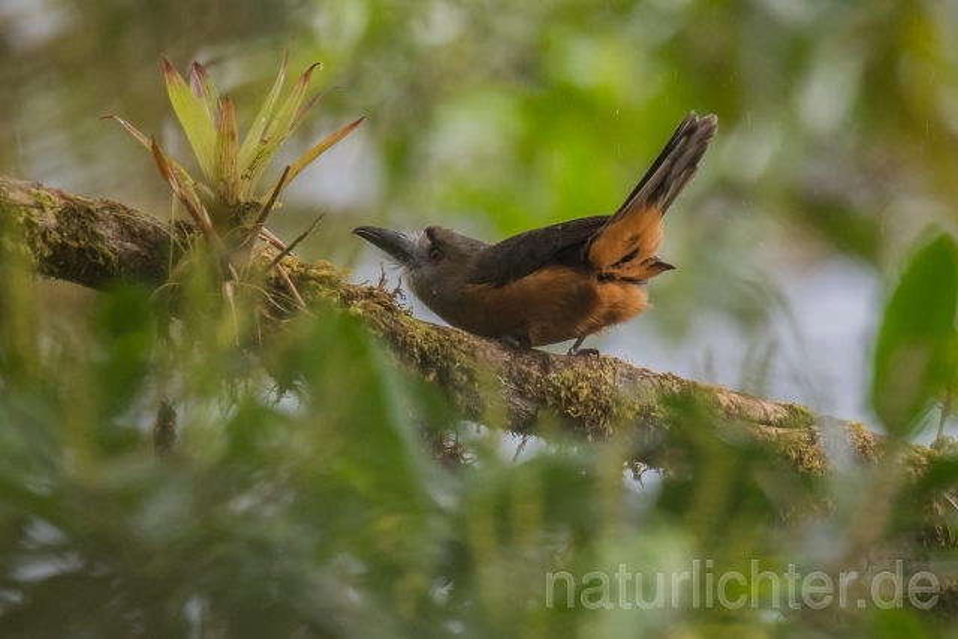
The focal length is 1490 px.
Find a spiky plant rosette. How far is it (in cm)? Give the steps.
Position in the image: (232, 169)
Endpoints: (196, 62), (229, 301)
Apparent span = sqrt((229 - 196)^2 + (301 - 62)^2) = 241 px
True span ≈ 15.1 cm
Distance = focal length * true span / apparent span = 1490 * 15.1 / 241 = 93.4 cm
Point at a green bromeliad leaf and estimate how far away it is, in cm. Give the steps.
Position in the image: (273, 136)
Endpoints: (240, 198), (313, 65)
Apparent span = sqrt((313 - 240)^2 + (198 - 65)^2) = 152 px
True span ≈ 9.2 cm
Distance = focal length * true span / apparent span = 1490 * 9.2 / 152 = 90.2 cm
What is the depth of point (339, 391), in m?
0.621
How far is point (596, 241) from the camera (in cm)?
130.1
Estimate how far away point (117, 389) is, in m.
0.617
